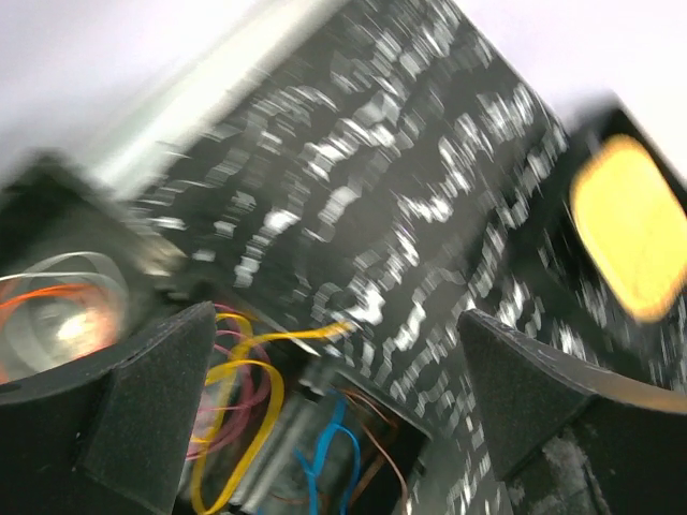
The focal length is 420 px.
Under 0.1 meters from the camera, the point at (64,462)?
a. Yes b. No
a
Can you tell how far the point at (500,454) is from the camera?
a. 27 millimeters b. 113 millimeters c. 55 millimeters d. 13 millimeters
b
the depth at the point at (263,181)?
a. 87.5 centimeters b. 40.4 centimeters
b
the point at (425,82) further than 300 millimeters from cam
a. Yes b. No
a
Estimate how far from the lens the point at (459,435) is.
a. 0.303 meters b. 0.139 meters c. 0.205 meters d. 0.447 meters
d
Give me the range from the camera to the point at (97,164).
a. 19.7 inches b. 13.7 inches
b
